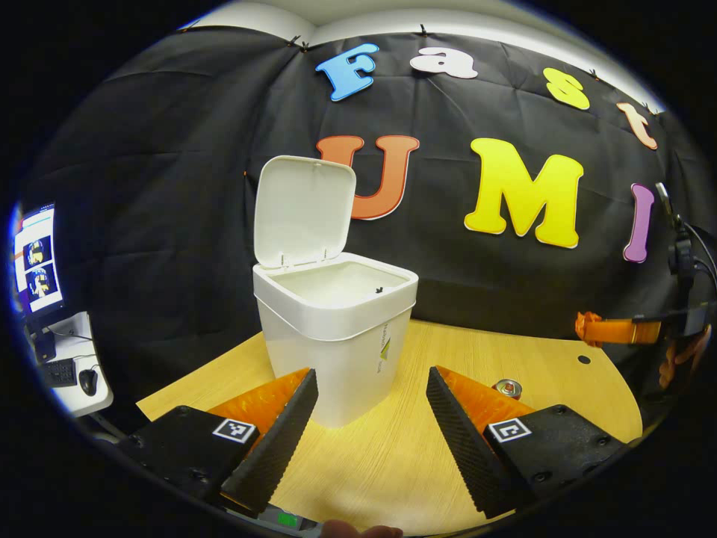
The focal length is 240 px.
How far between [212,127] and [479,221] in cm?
86.9

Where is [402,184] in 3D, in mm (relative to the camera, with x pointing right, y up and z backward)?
(116, 260, -597)

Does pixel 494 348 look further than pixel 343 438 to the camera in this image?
Yes

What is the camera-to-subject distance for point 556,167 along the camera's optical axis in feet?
1.354

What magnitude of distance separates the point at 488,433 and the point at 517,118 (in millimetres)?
766

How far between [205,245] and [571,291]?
113.8 cm

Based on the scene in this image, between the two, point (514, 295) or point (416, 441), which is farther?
point (514, 295)

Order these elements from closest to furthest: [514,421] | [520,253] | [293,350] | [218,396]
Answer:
[514,421] < [293,350] < [218,396] < [520,253]

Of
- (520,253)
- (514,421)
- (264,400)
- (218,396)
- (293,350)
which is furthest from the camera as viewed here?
(520,253)

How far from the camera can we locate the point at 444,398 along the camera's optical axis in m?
0.101

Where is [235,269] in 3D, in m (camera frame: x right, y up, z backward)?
(-0.428, 0.001, -0.754)

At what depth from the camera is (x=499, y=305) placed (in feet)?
1.958

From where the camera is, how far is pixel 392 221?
63.1 centimetres

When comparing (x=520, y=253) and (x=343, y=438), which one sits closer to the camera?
(x=343, y=438)

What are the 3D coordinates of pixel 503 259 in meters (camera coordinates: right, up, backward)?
(0.374, 0.030, -0.540)

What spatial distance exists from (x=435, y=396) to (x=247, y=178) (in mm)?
835

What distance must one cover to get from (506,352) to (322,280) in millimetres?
569

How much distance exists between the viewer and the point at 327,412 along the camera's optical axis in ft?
0.964

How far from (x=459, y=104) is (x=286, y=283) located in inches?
27.16

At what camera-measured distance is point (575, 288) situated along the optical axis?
0.480 meters

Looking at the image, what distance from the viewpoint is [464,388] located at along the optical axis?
0.102 m

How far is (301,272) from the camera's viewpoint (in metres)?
0.368

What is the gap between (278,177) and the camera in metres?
0.294
